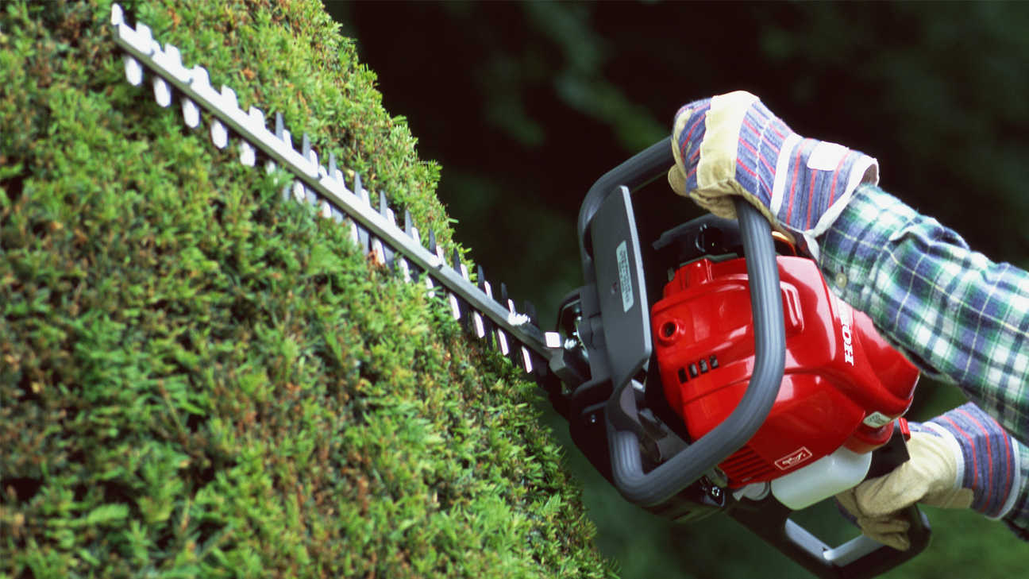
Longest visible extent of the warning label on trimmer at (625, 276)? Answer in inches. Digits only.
2.1
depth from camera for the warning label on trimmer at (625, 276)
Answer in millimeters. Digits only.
1232
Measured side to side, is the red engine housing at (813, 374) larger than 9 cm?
Yes
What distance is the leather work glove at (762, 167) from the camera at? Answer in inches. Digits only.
46.3
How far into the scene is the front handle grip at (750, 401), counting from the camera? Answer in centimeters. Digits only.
111.4
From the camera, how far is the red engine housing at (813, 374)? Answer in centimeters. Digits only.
120.5
